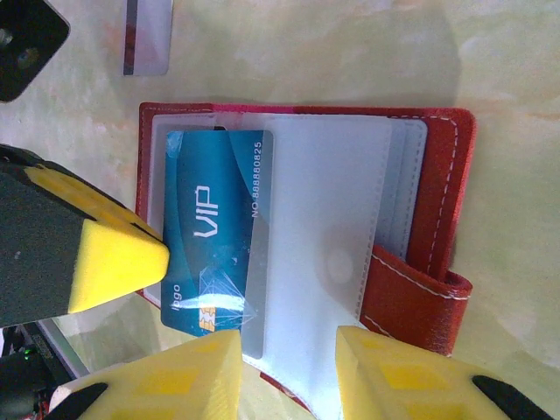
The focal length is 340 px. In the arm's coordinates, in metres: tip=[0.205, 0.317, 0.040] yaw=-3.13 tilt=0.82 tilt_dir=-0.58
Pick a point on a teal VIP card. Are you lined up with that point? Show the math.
Teal VIP card: pixel (214, 227)
Going straight down, the gripper lands at: (324, 326)
Gap right in the image ≈ -0.048 m
Gap up in the image ≈ 0.030 m
Image right, in the arm's axes = (cos(yaw), sin(yaw)) = (cos(-3.13), sin(-3.13)) = (-1.000, -0.012)
Image up, in the arm's axes = (-sin(yaw), cos(yaw)) = (0.012, -1.000)
Move = gap right × image right + gap up × image up = -0.048 × (-1.000, -0.012) + 0.030 × (0.012, -1.000) = (0.048, -0.029) m
Target = tip + move = (0.205, 0.317) + (0.048, -0.029) = (0.253, 0.288) m
Length of the move = √(0.048² + (-0.029)²) = 0.056 m
Lined up (within 0.02 m)? 0.056 ≥ 0.02, so no
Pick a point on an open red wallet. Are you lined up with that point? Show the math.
Open red wallet: pixel (437, 220)
Going straight down, the gripper lands at: (324, 326)
Gap right in the image ≈ 0.032 m
Gap up in the image ≈ 0.033 m
Image right, in the arm's axes = (cos(yaw), sin(yaw)) = (cos(-3.13), sin(-3.13)) = (-1.000, -0.012)
Image up, in the arm's axes = (-sin(yaw), cos(yaw)) = (0.012, -1.000)
Move = gap right × image right + gap up × image up = 0.032 × (-1.000, -0.012) + 0.033 × (0.012, -1.000) = (-0.032, -0.033) m
Target = tip + move = (0.205, 0.317) + (-0.032, -0.033) = (0.173, 0.284) m
Length of the move = √((-0.032)² + (-0.033)²) = 0.046 m
Lined up (within 0.02 m)? 0.046 ≥ 0.02, so no
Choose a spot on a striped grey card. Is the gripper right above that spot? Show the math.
Striped grey card: pixel (150, 39)
Going straight down, the gripper lands at: (324, 326)
Gap right in the image ≈ -0.113 m
Gap up in the image ≈ 0.129 m
Image right, in the arm's axes = (cos(yaw), sin(yaw)) = (cos(-3.13), sin(-3.13)) = (-1.000, -0.012)
Image up, in the arm's axes = (-sin(yaw), cos(yaw)) = (0.012, -1.000)
Move = gap right × image right + gap up × image up = -0.113 × (-1.000, -0.012) + 0.129 × (0.012, -1.000) = (0.115, -0.128) m
Target = tip + move = (0.205, 0.317) + (0.115, -0.128) = (0.320, 0.189) m
Length of the move = √(0.115² + (-0.128)²) = 0.172 m
Lined up (within 0.02 m)? 0.172 ≥ 0.02, so no
